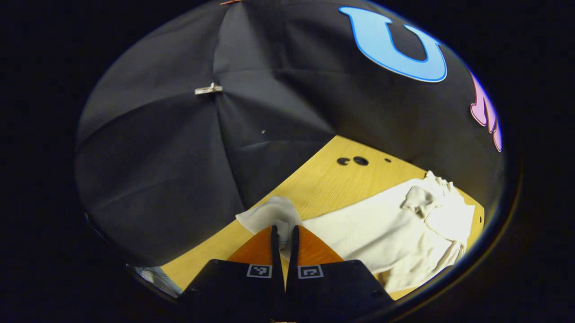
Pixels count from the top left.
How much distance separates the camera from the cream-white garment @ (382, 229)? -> 21.6 centimetres
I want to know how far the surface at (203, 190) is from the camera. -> 49.9 centimetres
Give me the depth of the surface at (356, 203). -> 27.7 centimetres
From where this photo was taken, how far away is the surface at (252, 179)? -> 60.4 centimetres
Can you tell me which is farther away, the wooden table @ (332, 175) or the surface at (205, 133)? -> The surface at (205, 133)
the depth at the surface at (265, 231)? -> 12.0 centimetres
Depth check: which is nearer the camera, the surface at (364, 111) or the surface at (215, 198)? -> The surface at (364, 111)
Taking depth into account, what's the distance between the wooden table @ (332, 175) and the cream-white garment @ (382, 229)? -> 19.8 centimetres
